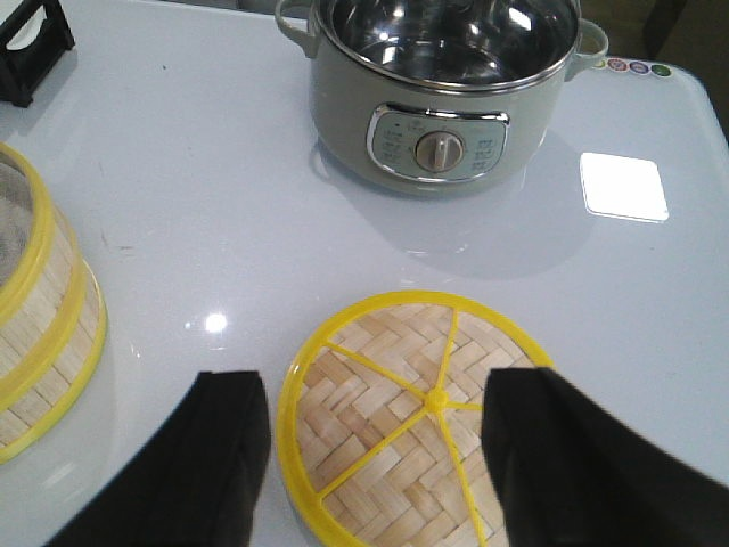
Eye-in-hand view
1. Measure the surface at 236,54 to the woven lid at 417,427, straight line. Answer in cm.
roughly 51.1 cm
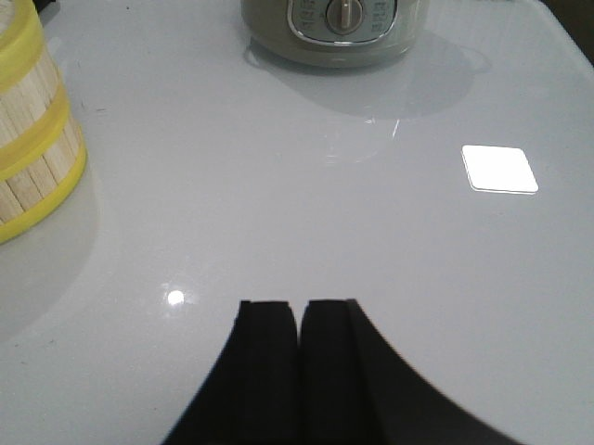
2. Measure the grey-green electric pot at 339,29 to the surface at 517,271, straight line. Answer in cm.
roughly 31.3 cm
